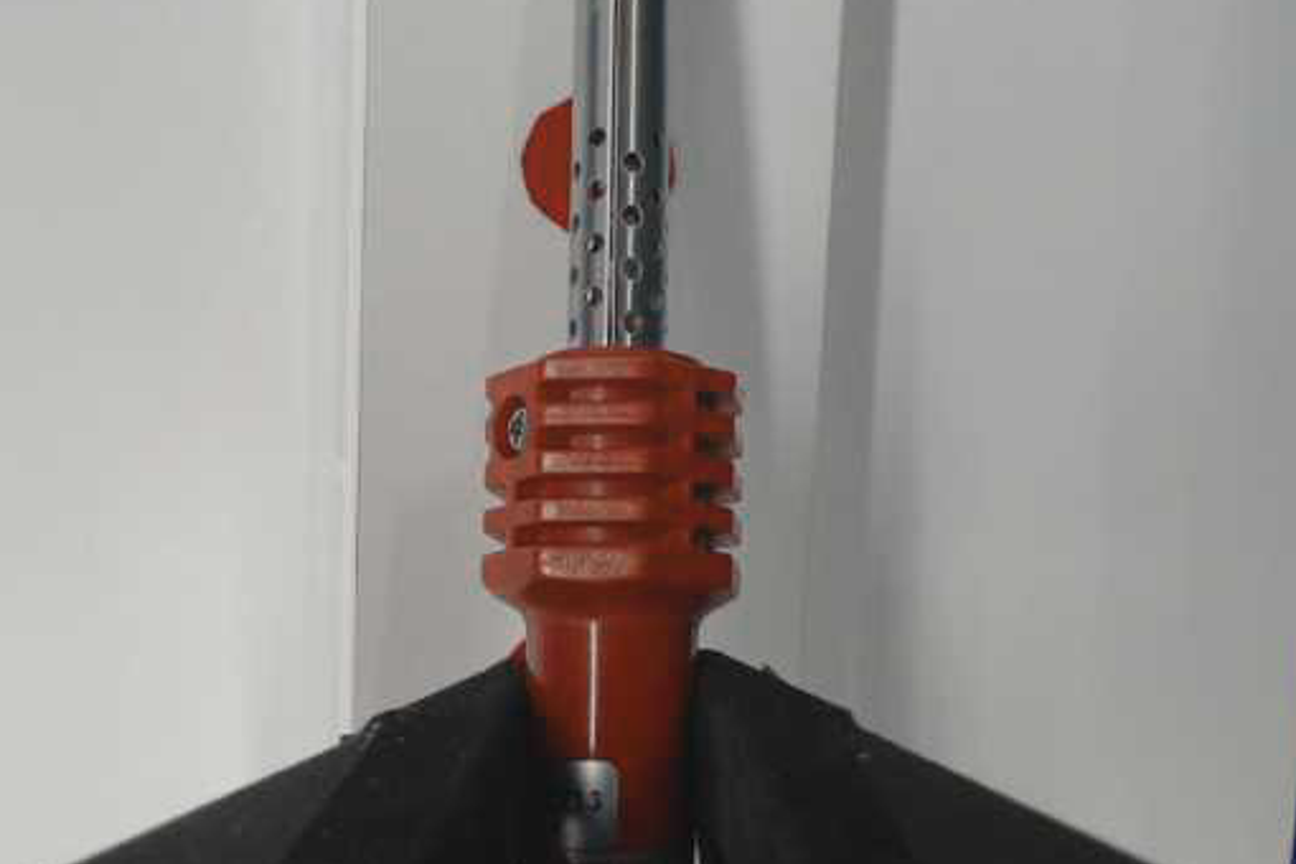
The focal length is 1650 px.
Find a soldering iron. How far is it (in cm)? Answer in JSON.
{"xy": [600, 621], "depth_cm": 15.0}
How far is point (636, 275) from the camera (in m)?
0.155
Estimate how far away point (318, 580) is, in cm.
20.5
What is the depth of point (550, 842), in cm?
15.0
